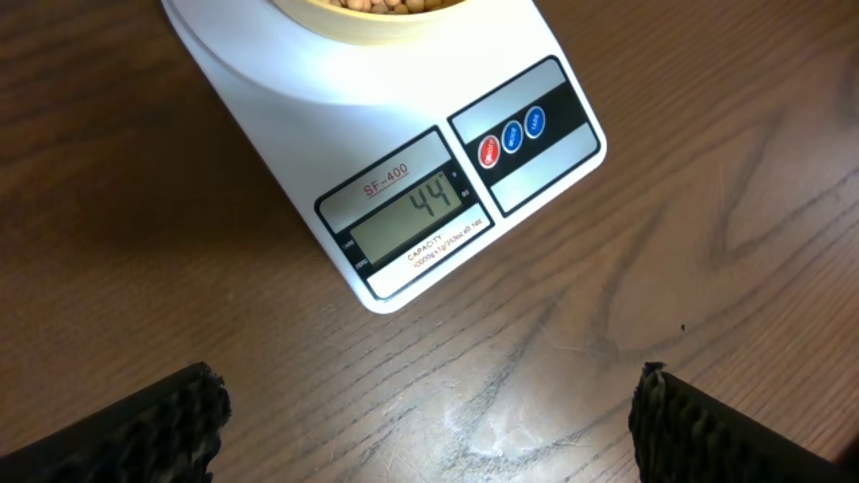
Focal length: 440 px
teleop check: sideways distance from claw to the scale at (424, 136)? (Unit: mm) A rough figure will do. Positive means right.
-3
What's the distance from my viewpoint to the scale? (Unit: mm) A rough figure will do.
197
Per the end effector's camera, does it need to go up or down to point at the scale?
up
